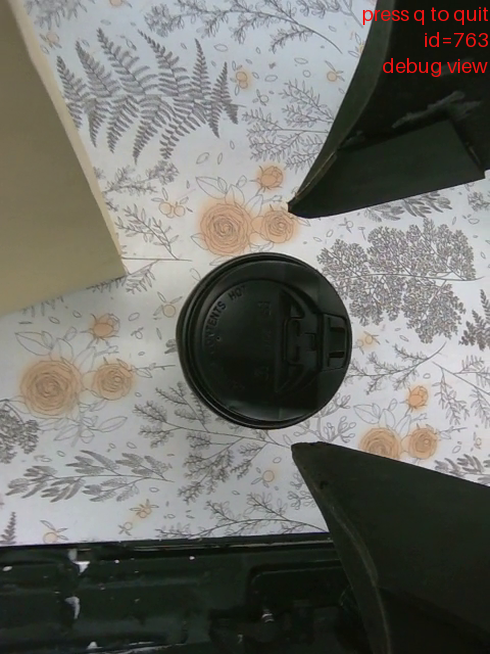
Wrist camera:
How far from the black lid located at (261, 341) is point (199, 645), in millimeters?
about 257 mm
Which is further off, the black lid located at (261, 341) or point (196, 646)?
point (196, 646)
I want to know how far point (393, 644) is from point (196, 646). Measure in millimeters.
about 312 mm
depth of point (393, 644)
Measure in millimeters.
about 56 mm
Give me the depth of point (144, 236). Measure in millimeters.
about 297 mm
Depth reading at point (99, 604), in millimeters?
about 284 mm
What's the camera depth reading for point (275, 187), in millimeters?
about 321 mm
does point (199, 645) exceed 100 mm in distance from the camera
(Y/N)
Y
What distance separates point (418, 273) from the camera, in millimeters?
about 347 mm
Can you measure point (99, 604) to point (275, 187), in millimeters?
about 338 mm
